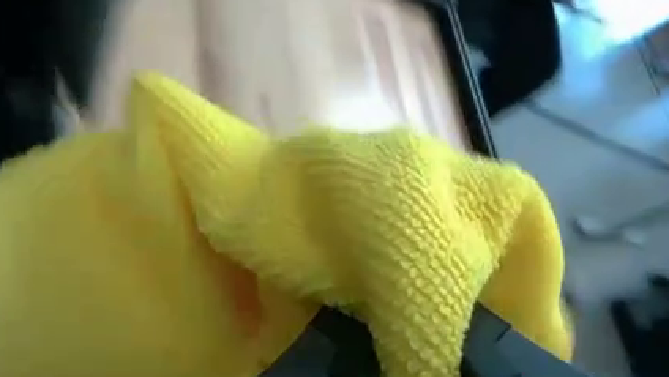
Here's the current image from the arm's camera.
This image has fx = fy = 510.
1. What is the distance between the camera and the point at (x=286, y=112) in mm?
424 mm
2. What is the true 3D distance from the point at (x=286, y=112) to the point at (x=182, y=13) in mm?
108 mm
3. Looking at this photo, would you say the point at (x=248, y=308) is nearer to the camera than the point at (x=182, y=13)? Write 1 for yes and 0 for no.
1
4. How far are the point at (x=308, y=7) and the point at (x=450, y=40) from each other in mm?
215 mm
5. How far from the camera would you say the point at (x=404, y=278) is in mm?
75 mm
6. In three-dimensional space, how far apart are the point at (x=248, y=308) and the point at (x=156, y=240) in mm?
26 mm
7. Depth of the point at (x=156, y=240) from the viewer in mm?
116 mm
